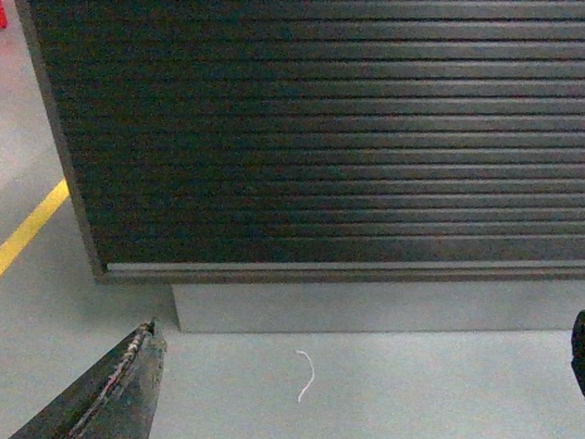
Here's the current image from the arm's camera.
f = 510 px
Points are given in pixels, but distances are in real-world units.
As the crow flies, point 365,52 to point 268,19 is 4.7 inches.
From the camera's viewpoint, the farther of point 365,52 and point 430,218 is point 430,218.
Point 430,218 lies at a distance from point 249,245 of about 10.2 inches.
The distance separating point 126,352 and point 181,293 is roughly 30.6 inches.
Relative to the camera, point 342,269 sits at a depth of 29.5 inches.
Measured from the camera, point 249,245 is 28.9 inches away.
